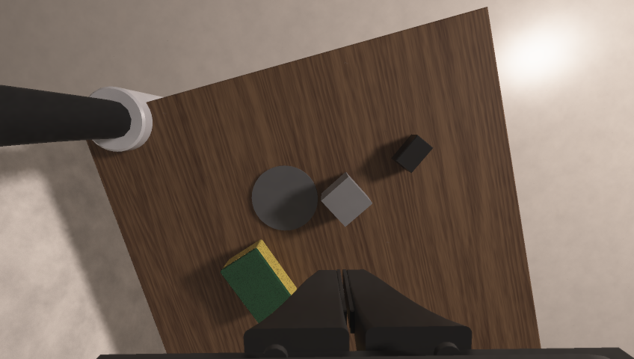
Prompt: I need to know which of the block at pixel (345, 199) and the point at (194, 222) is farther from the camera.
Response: point at (194, 222)

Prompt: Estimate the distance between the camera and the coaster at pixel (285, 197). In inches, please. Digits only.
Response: 17.3

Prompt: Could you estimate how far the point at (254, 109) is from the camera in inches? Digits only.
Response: 16.6

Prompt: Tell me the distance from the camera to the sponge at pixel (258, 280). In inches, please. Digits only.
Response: 16.6

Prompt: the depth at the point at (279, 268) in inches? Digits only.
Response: 17.7

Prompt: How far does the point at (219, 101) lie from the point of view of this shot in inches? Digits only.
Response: 16.6

